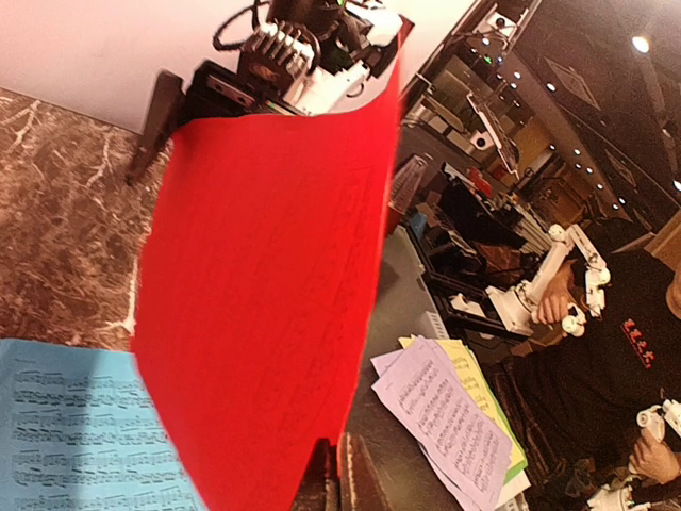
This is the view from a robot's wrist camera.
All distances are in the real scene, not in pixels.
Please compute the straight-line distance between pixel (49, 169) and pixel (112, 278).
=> approximately 22.2 centimeters
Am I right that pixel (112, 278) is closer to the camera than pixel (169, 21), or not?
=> yes
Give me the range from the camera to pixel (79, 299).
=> approximately 34.1 centimeters
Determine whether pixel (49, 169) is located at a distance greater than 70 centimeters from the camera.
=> no
